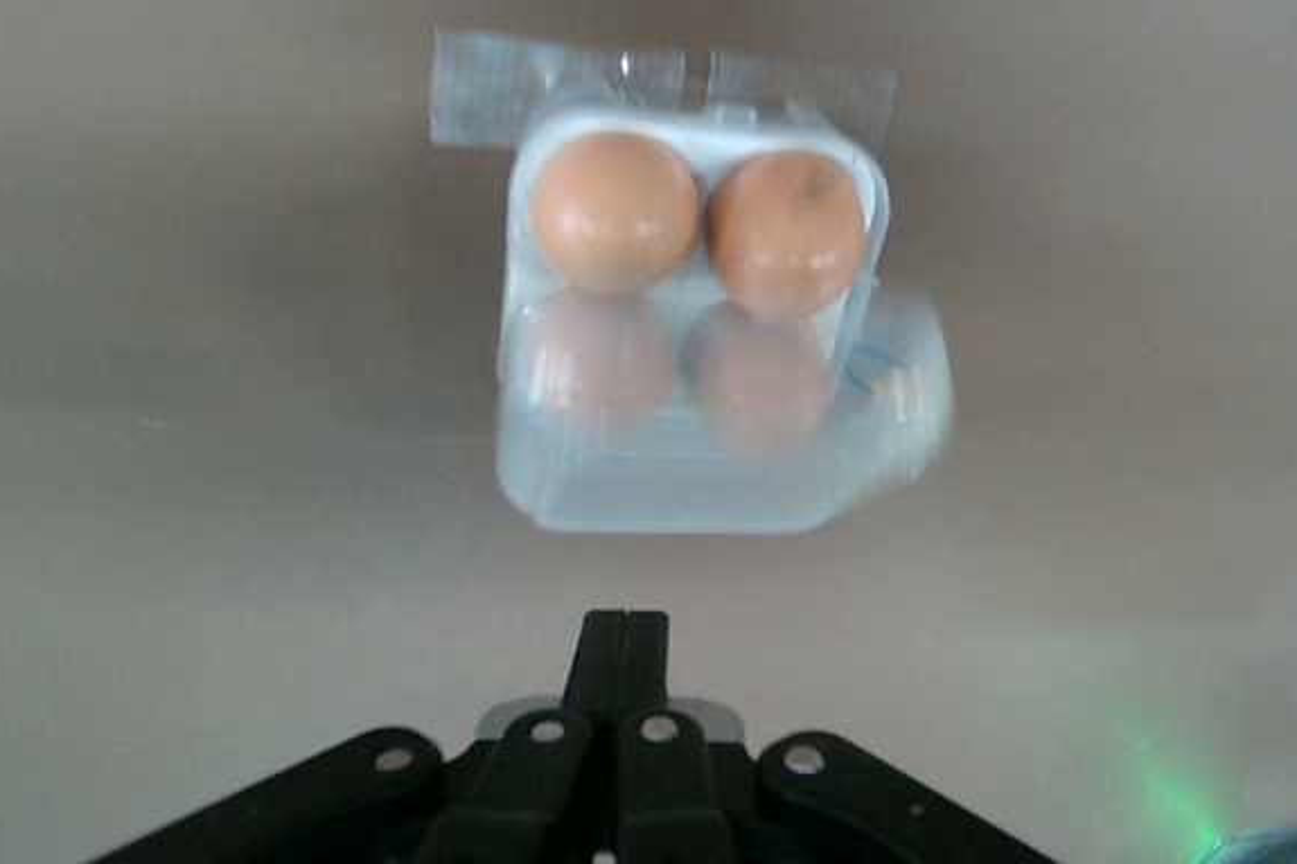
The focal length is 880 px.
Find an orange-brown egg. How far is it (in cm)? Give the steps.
Position in the image: (759, 373)
Edge pixels: (693, 370), (828, 399)
Size in the image = √((828 − 693)² + (399 − 370)²) = 138 px
True size ≈ 4.1 cm
Distance from the camera = focal length × true size ÷ size in the image = 880 × 4.1 ÷ 138 = 26.1 cm
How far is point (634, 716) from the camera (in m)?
0.121
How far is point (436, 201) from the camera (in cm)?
25.4
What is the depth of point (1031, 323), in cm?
31.6
